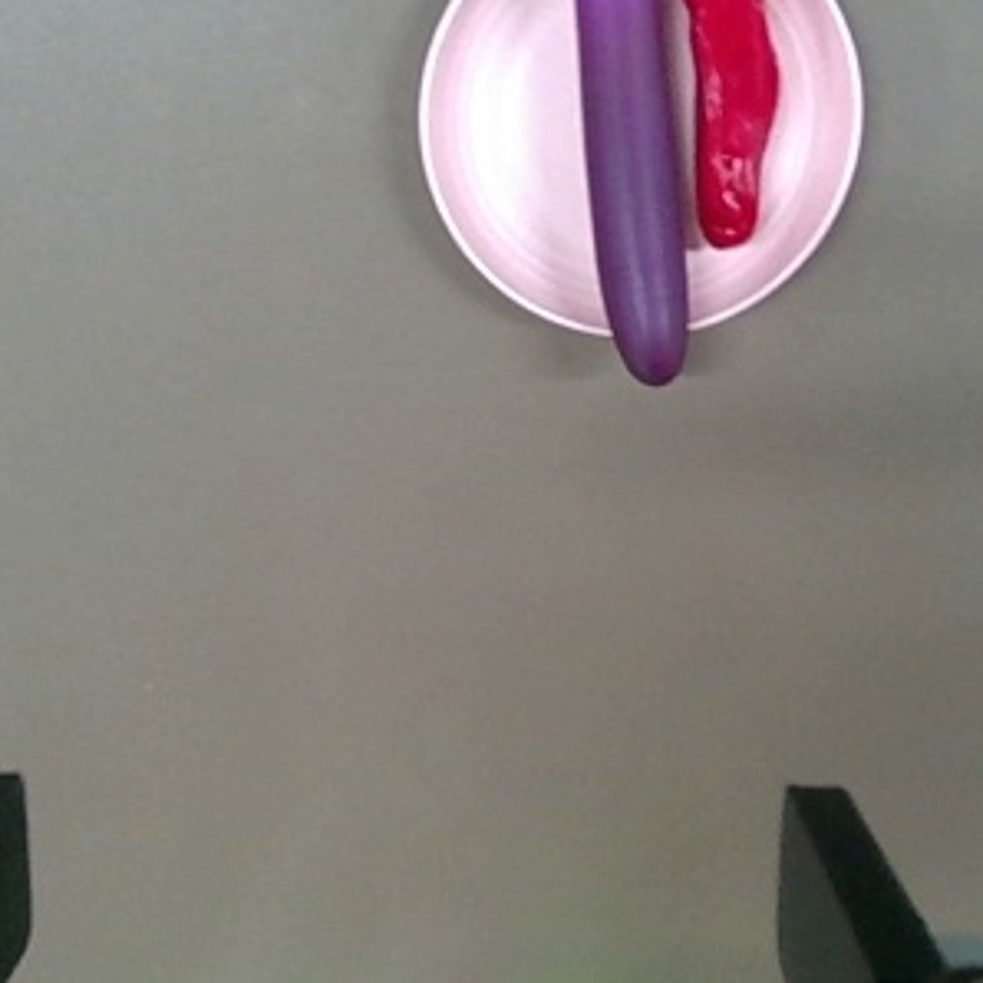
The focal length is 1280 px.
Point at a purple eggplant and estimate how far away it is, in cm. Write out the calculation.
Pixel: (631, 140)
Opposite edges: (582, 87), (667, 79)
Span in the image = √((667 − 582)² + (87 − 79)²) = 85 px
True span ≈ 3.6 cm
Depth = focal length × true span / span in the image = 1280 × 3.6 / 85 = 54.2 cm
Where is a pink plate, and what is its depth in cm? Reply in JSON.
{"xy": [499, 67], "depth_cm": 58.4}
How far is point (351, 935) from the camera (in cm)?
70.0
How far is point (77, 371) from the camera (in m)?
0.626
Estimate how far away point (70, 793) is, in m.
0.680
